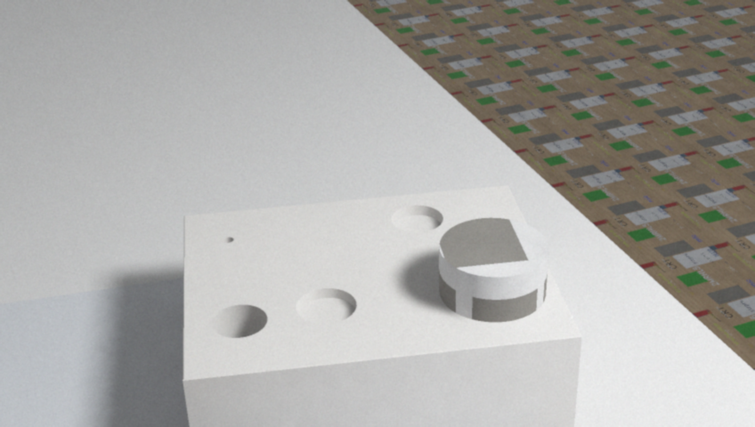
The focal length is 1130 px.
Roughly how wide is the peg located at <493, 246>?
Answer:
approximately 5.4 centimetres
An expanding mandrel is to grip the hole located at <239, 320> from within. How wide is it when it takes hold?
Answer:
approximately 2.7 centimetres
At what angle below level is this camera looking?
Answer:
approximately 31°
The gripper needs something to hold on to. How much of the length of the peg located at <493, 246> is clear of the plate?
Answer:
approximately 2.7 centimetres
